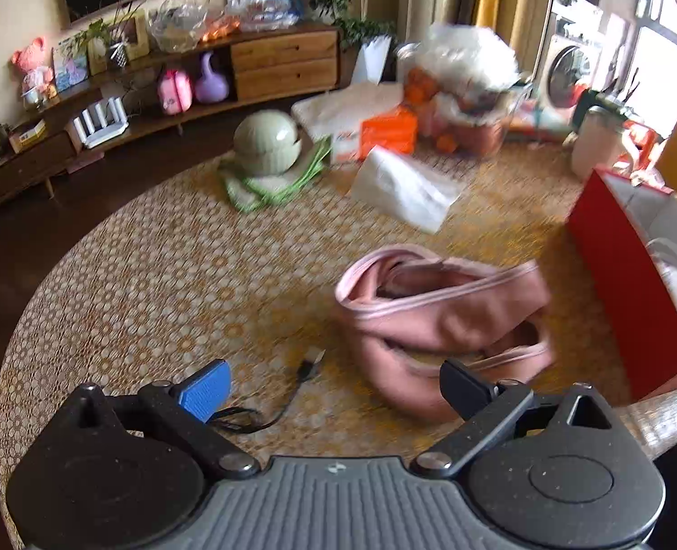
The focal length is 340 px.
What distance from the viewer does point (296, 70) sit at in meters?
1.40

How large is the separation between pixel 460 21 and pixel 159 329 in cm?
188.2

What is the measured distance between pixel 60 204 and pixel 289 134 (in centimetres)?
156.3

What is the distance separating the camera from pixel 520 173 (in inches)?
19.50

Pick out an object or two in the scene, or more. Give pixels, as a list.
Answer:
- black cable (306, 371)

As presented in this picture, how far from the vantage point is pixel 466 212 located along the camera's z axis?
1.385ft

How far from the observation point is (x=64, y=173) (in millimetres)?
1377

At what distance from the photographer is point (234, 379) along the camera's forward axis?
0.28m

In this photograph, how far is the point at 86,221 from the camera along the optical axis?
114.4cm

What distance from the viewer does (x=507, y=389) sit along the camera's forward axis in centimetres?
8.7

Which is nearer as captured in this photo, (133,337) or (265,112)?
(133,337)

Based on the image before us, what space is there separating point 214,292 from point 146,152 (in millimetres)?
1526

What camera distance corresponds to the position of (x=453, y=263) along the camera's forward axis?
303 millimetres

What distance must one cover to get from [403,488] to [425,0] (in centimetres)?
192.0

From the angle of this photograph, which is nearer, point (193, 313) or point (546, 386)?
point (546, 386)

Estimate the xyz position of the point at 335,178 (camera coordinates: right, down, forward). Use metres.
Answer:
(-0.004, -0.135, 0.460)

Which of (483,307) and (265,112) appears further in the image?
(265,112)

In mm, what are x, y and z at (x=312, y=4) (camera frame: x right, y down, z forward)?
(-132, -1412, 1331)
